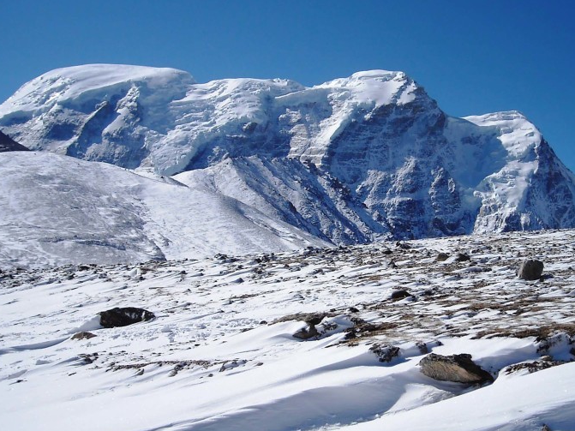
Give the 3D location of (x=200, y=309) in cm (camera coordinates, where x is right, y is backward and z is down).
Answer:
(-210, -1336, 229)

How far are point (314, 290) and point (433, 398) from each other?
8.40 metres

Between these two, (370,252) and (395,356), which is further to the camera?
(370,252)

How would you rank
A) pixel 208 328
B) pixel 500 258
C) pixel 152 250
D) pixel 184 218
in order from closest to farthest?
pixel 208 328 → pixel 500 258 → pixel 152 250 → pixel 184 218

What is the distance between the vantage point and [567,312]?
7786 millimetres

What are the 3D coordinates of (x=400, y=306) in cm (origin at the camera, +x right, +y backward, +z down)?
(220, -1041, 177)

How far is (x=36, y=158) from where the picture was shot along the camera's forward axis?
6765 centimetres

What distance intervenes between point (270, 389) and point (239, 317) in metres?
5.60

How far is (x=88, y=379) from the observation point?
26.7ft

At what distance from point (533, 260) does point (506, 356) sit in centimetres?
635

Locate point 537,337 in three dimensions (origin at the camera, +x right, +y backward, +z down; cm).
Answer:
(300, -629, 146)

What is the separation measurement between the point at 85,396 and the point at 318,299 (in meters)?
6.28

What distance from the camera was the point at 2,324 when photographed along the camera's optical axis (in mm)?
14818

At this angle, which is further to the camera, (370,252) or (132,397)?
(370,252)

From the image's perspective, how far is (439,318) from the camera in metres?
8.68

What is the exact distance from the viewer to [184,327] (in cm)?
1138

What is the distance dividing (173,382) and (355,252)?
1618 cm

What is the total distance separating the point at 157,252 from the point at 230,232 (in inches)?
338

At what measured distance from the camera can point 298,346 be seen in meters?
8.37

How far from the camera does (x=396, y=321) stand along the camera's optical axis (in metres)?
8.90

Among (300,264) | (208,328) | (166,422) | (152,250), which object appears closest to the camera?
(166,422)

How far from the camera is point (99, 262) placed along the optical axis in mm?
43467
